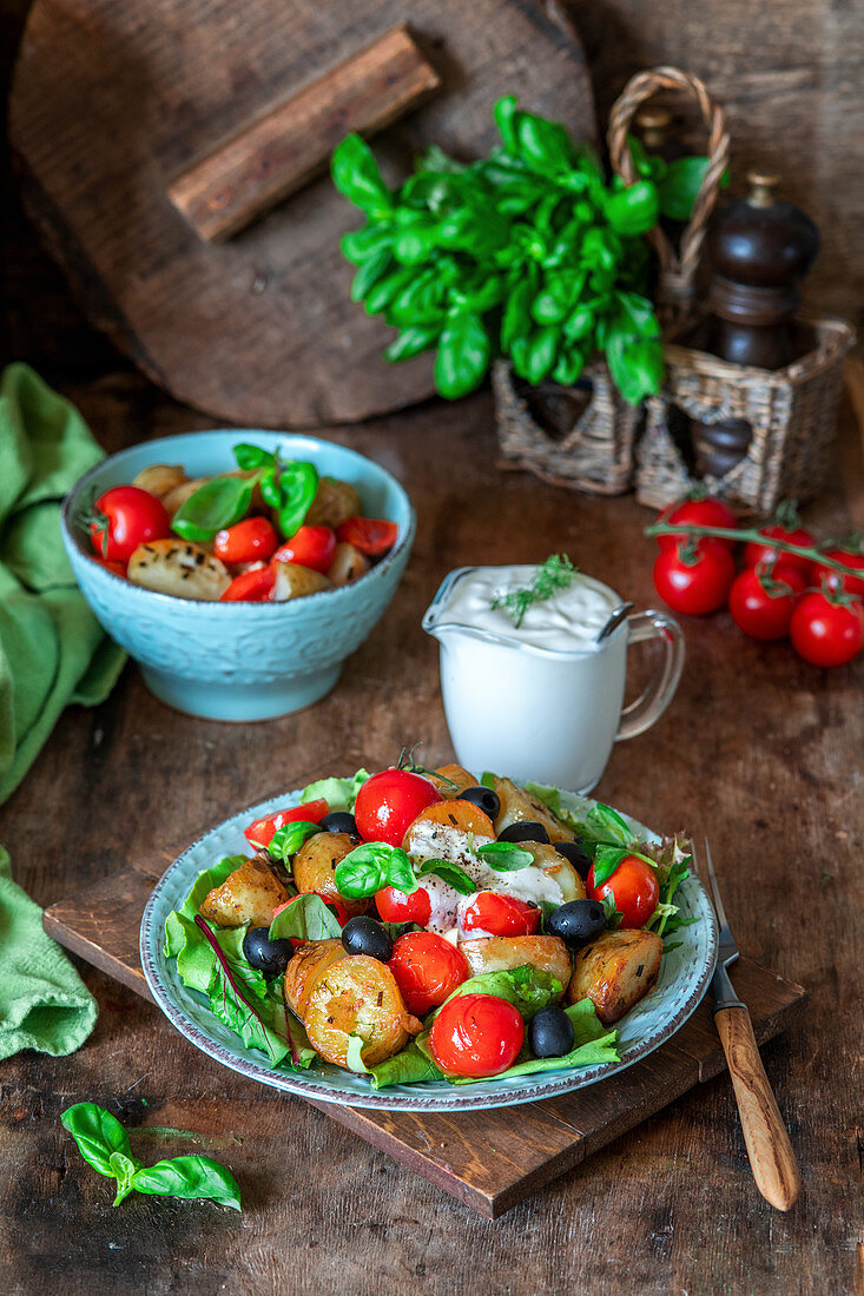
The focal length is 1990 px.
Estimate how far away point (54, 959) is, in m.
0.813
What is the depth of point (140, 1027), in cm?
79.4
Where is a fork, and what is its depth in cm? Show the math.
Position in the image: (749, 1073)
Endpoints: (694, 845), (783, 1208)
Size in the image = √((783 - 694)² + (1208 - 845)²) = 374 px
True size ≈ 13.3 cm
Distance from the camera = focal length × true size / size in the image = 1990 × 13.3 / 374 = 70.8 cm
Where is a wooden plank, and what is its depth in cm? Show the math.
Position in the image: (460, 1141)
Endpoints: (50, 933), (652, 1115)
Size in the image = √((652 - 50)² + (1115 - 933)²) = 629 px
True size ≈ 22.9 cm
Distance from the camera = focal length × true size / size in the image = 1990 × 22.9 / 629 = 72.4 cm
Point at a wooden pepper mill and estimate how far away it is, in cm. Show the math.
Position in the image: (752, 301)
Endpoints: (719, 475), (776, 177)
Size in the image = √((776 - 719)² + (475 - 177)²) = 303 px
True size ≈ 16.9 cm
Distance from the camera = focal length × true size / size in the image = 1990 × 16.9 / 303 = 111.0 cm
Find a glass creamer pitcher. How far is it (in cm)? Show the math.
Position in the image: (542, 678)
Endpoints: (423, 626), (665, 709)
Size in the image = √((665 - 423)² + (709 - 626)²) = 256 px
True size ≈ 11.4 cm
Distance from the camera = focal length × true size / size in the image = 1990 × 11.4 / 256 = 88.6 cm
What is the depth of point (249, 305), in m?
1.268
